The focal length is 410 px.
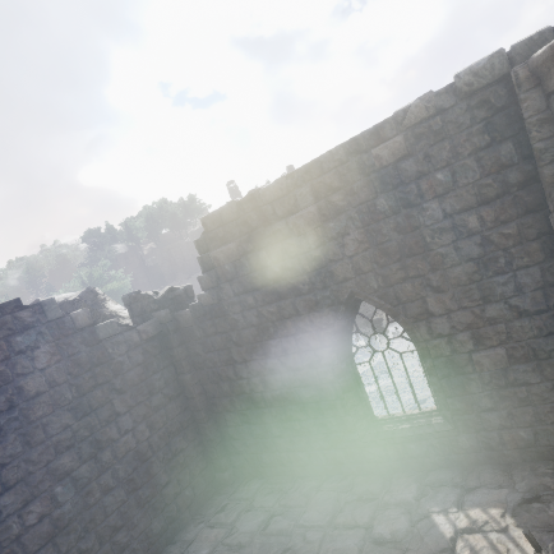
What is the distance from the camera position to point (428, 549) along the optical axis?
6.39 meters

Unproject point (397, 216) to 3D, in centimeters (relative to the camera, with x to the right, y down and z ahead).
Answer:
(222, -109, 745)

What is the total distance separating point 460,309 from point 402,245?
5.16 feet

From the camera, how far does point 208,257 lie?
9.81 meters

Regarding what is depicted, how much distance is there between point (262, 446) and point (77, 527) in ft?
14.2

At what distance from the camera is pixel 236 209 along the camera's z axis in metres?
9.05

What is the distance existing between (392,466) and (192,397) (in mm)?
5352

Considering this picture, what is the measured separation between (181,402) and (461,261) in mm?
7761

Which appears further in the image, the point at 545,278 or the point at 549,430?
the point at 549,430

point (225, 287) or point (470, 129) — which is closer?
point (470, 129)

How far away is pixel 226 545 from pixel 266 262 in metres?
6.16

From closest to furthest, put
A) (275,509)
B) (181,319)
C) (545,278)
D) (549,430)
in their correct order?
(545,278) → (549,430) → (275,509) → (181,319)

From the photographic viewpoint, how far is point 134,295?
11.1 meters

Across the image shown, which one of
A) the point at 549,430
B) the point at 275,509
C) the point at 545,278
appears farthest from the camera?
the point at 275,509

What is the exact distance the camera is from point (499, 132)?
6.40 meters

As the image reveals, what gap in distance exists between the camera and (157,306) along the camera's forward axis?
35.3 feet

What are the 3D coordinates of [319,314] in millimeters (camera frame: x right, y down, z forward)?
(933, 828, 8712)

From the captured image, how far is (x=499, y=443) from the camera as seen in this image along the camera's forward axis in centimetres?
752

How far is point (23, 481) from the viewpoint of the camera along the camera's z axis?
24.6ft

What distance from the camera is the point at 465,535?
20.8 ft

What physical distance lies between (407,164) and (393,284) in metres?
2.20

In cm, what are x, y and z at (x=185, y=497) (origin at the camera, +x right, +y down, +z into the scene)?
(-227, 553, 1006)

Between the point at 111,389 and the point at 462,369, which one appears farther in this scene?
the point at 111,389
